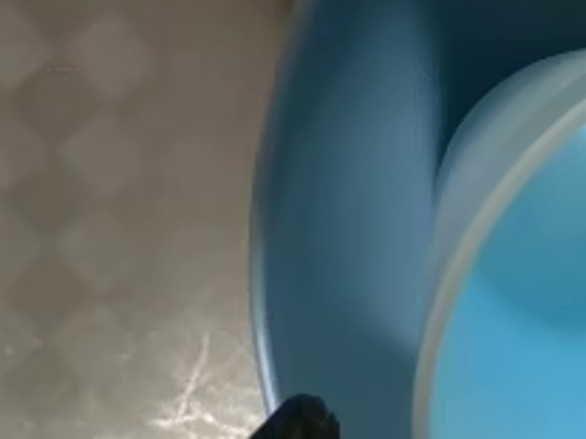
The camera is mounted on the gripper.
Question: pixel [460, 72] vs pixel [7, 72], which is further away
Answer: pixel [7, 72]

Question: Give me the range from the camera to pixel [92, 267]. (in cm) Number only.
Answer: 18

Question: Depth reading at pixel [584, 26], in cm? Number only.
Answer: 15

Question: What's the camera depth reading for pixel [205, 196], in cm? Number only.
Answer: 17

